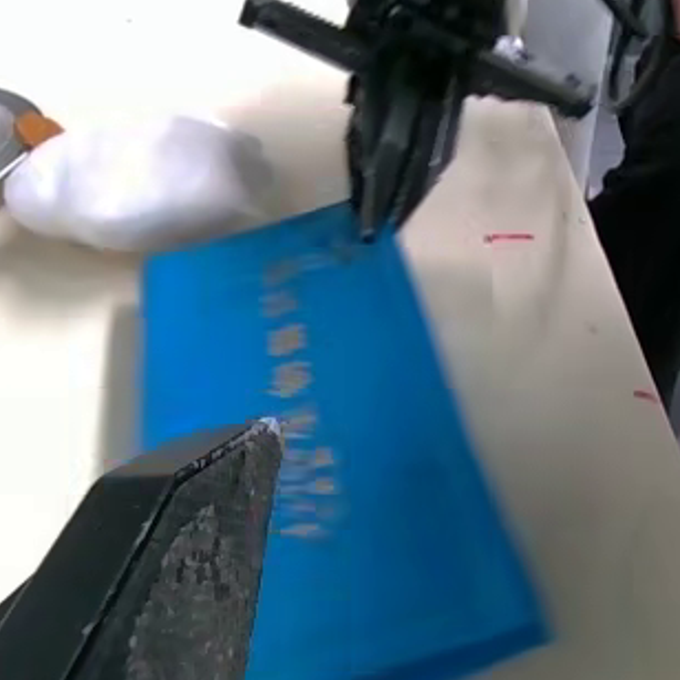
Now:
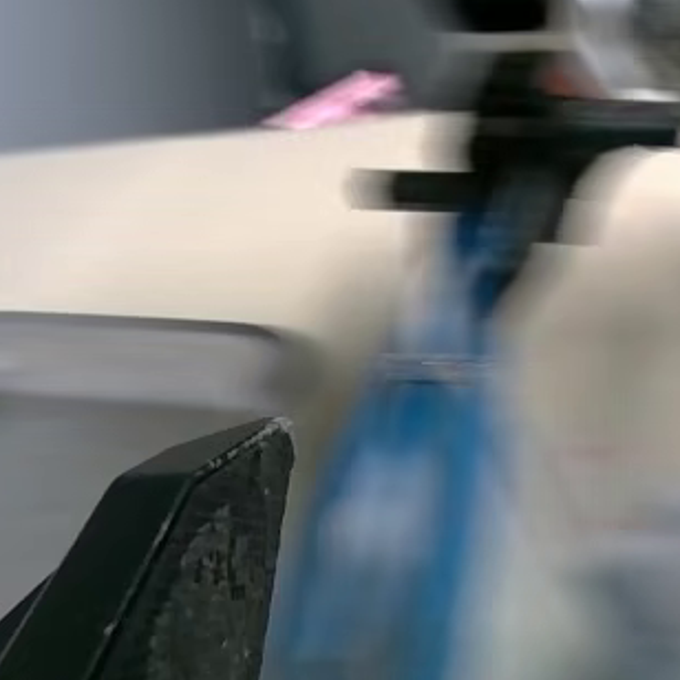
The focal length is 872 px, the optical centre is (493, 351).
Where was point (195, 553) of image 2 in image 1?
on the gripper
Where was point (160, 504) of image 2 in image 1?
on the gripper
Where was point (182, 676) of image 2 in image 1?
on the gripper
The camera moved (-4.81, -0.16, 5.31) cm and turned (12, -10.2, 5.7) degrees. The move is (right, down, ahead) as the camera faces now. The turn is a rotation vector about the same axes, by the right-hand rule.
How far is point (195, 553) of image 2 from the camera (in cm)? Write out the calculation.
In image 1: it moves with the camera, so can't triangulate
Depth by eye: about 7.0 cm
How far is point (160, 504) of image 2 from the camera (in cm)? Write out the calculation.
In image 1: it moves with the camera, so can't triangulate
Depth by eye: about 6.9 cm
